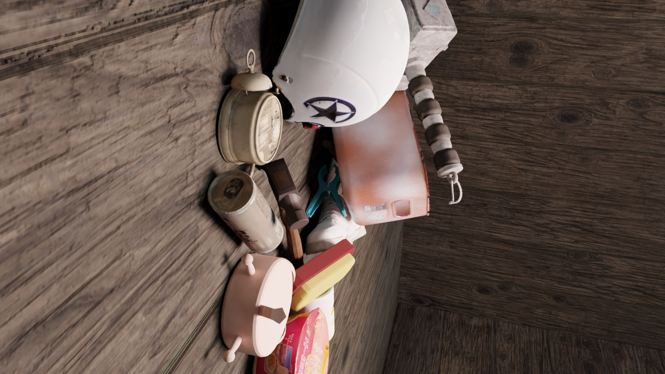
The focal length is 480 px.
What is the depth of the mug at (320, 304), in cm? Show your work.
Opposite edges: (331, 286), (331, 339)
Real size across the line of sight ≈ 9.7 cm
Size in the image = 339 - 286 = 53 px
Distance from the camera = focal length × real size / size in the image = 480 × 9.7 / 53 = 87.8 cm
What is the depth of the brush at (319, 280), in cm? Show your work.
Opposite edges: (292, 295), (354, 249)
Real size across the line of sight ≈ 13.0 cm
Size in the image = √((354 - 292)² + (295 - 249)²) = 77 px
Distance from the camera = focal length × real size / size in the image = 480 × 13.0 / 77 = 81.0 cm
